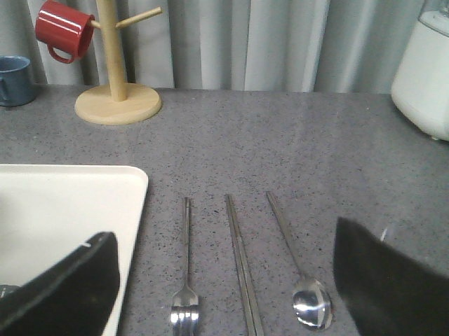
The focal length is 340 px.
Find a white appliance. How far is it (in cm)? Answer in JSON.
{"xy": [424, 70], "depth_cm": 54.0}
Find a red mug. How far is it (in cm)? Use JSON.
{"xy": [64, 31], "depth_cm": 52.0}
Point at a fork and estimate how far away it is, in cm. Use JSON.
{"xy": [186, 281], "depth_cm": 33.2}
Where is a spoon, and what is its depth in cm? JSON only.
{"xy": [302, 281], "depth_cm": 34.4}
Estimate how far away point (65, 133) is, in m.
0.55
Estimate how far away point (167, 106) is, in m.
0.64
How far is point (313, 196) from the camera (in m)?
0.45
